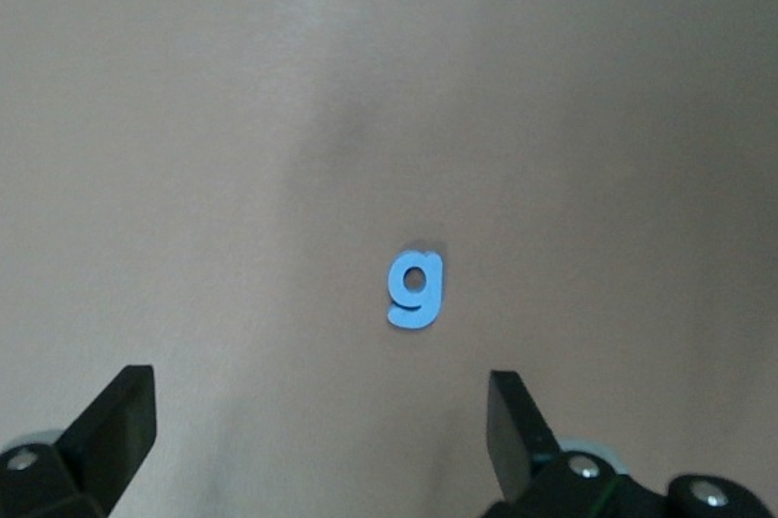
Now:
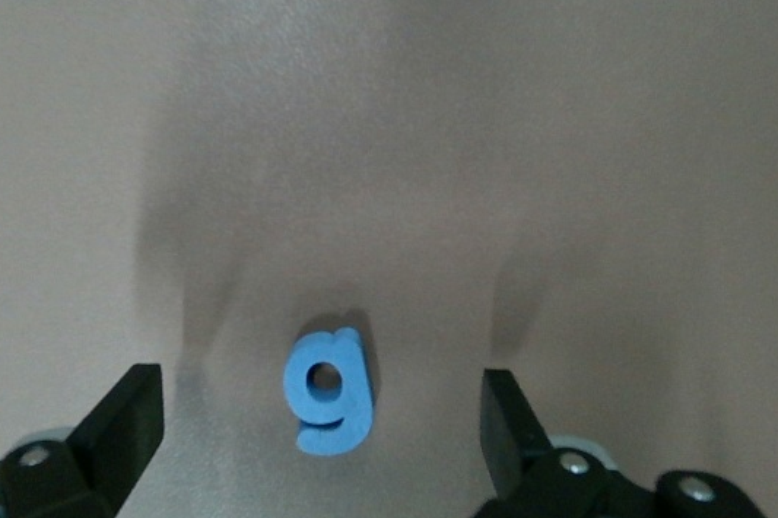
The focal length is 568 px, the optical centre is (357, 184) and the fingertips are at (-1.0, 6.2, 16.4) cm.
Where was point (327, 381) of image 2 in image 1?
[416, 279]
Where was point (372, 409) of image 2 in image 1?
[441, 303]
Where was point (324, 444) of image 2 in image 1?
[405, 319]
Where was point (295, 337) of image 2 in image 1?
[399, 250]
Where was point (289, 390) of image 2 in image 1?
[391, 280]
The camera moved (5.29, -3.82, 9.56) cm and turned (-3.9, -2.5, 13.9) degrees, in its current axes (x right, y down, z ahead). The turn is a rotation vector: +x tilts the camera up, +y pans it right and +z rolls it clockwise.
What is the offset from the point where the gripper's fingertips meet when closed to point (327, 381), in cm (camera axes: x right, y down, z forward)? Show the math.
Same point in image 1: (416, 279)
Lens distortion: small
Corrected for the turn = (416, 279) rotated by (3.9, 2.5, -13.9) degrees = (457, 221)
Disparity in y = 221 - 381 = -160 px
Pixels from centre = 221 - 184 = 37 px
Depth = (focal length * move down - pixels from centre * move ahead) / disparity = (568 * (-3.82) - 37 * 9.56) / (-160) = (-2169.76 - 353.72) / (-160) = -2523.48 / (-160) = 15.8 cm
Right of the camera = (x - centre x) * depth / focal length = (327 - 357) * 15.8 / 568 = -0.8 cm
Down from the camera = (y - centre y) * depth / focal length = (381 - 184) * 15.8 / 568 = 5.5 cm
From the fingertips = (right, down, depth) - fingertips = (-0.8, 5.5, 15.8) - (-1.0, 6.2, 16.4) = (0.2, -0.7, -0.6) cm
Between the fingers? yes
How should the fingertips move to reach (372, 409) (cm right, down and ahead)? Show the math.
Same point in image 1: (441, 303)
Lens distortion: small
Corrected for the turn = (441, 303) rotated by (3.9, 2.5, -13.9) degrees = (487, 238)
Disparity in y = 238 - 409 = -171 px
Pixels from centre = 238 - 184 = 54 px
Depth = (focal length * move down - pixels from centre * move ahead) / disparity = (568 * (-3.82) - 54 * 9.56) / (-171) = (-2169.76 - 516.24) / (-171) = -2686 / (-171) = 15.7 cm
Right of the camera = (x - centre x) * depth / focal length = (372 - 357) * 15.7 / 568 = 0.4 cm
Down from the camera = (y - centre y) * depth / focal length = (409 - 184) * 15.7 / 568 = 6.2 cm
From the fingertips = (right, down, depth) - fingertips = (0.4, 6.2, 15.7) - (-1.0, 6.2, 16.4) = (1.4, 0.0, -0.7) cm
Between the fingers? yes
